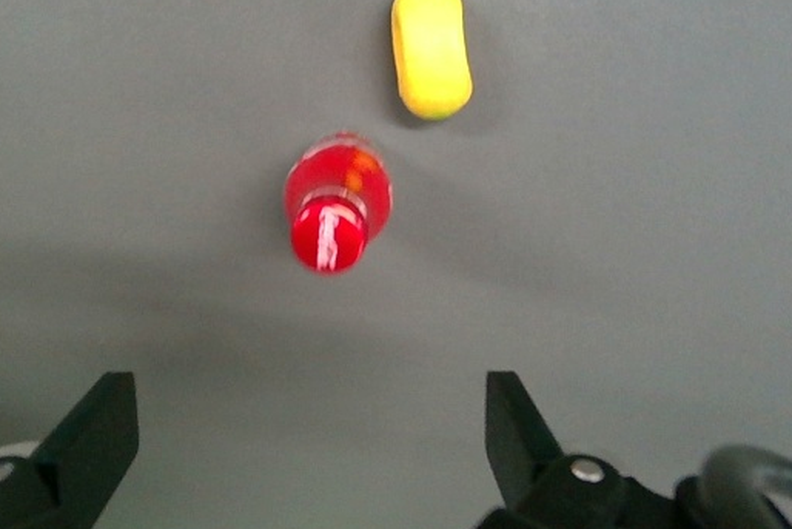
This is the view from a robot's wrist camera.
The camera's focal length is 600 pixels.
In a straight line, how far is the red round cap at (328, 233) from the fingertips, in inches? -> I estimate 2.4in.
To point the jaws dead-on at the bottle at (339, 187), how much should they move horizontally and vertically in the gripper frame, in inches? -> Go 0.3in to the right and 1.6in up.
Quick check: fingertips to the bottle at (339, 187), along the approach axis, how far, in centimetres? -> Roughly 7.6cm.
